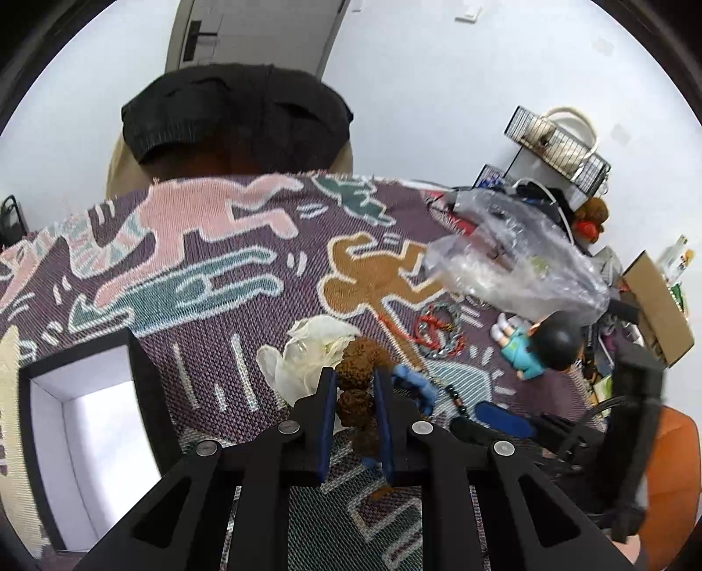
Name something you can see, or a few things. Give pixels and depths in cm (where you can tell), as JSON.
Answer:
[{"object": "black cloth", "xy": [237, 110], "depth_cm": 37.2}, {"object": "open white-lined black box", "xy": [84, 422]}, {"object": "crumpled white glove", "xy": [307, 356], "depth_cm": 18.3}]

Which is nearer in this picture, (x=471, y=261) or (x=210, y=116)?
(x=471, y=261)

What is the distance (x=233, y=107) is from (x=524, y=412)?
64.2 cm

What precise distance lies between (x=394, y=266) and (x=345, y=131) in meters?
0.38

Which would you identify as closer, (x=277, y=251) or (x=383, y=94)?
(x=277, y=251)

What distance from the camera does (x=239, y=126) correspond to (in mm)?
393

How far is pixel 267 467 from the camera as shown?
0.06 metres

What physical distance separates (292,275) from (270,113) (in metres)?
0.38

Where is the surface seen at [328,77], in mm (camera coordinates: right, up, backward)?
(-138, 1279, -1116)

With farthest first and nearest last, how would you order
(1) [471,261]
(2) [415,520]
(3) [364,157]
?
(3) [364,157] > (1) [471,261] > (2) [415,520]

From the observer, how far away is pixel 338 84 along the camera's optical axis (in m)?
1.08

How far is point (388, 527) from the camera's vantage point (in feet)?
0.45

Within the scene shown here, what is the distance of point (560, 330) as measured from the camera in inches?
8.32

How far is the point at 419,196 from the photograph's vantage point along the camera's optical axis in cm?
43.5

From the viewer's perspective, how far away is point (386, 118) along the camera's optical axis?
0.94 metres

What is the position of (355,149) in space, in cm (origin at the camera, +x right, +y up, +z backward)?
(1.1, 75.3, -115.2)

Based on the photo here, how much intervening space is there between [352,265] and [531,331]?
207mm

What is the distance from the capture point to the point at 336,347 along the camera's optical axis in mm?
196
